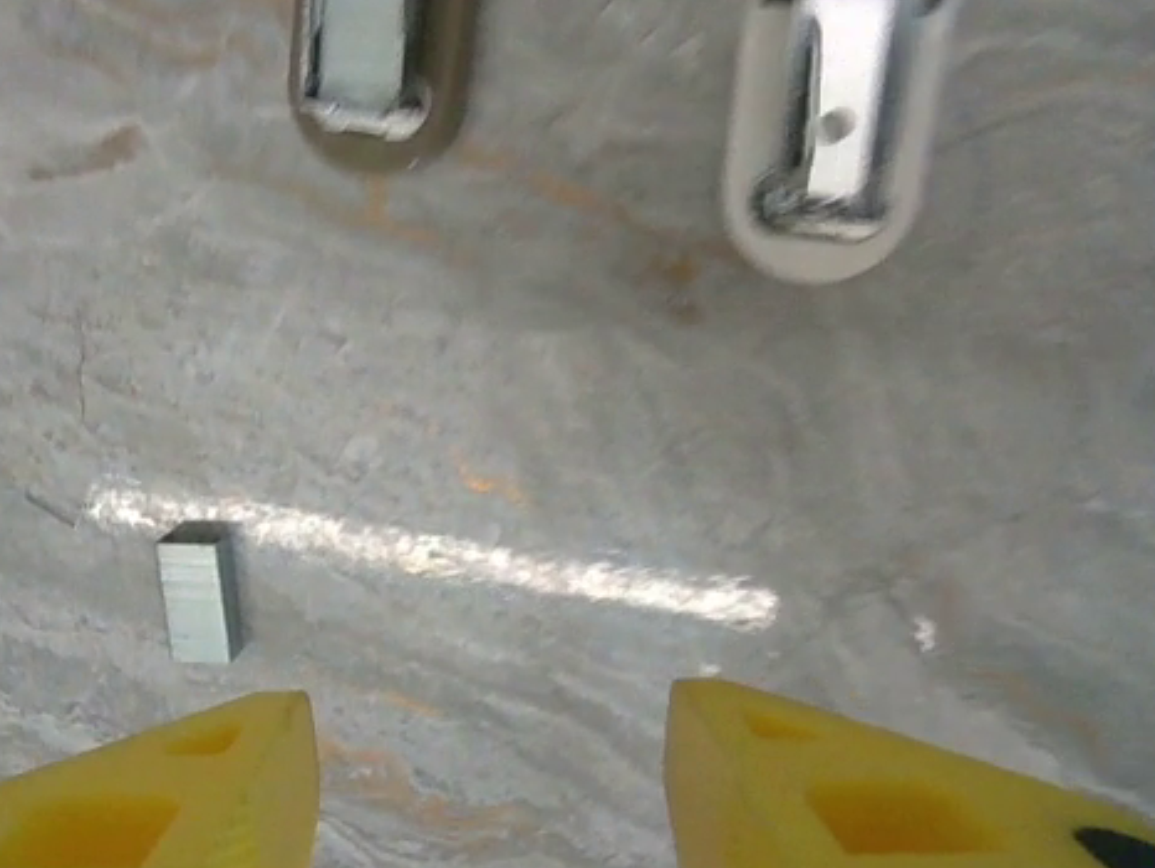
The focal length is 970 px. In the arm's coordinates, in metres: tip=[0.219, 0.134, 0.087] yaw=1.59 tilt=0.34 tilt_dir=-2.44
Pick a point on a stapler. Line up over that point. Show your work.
Stapler: pixel (831, 117)
Going straight down, the gripper lands at: (585, 497)
Gap right in the picture ≈ 0.036 m
Gap up in the picture ≈ 0.060 m
Picture right, in the arm's axes = (cos(yaw), sin(yaw)) = (cos(1.59), sin(1.59)) = (-0.019, 1.000)
Picture up, in the arm's axes = (-sin(yaw), cos(yaw)) = (-1.000, -0.019)
Move = gap right × picture right + gap up × picture up = 0.036 × (-0.019, 1.000) + 0.060 × (-1.000, -0.019) = (-0.061, 0.035) m
New position = tip + move = (0.219, 0.134) + (-0.061, 0.035) = (0.158, 0.169) m
Distance to move = √((-0.061)² + 0.035²) = 0.070 m
Lined up before the move (within 0.02 m)? 0.070 ≥ 0.02, so no
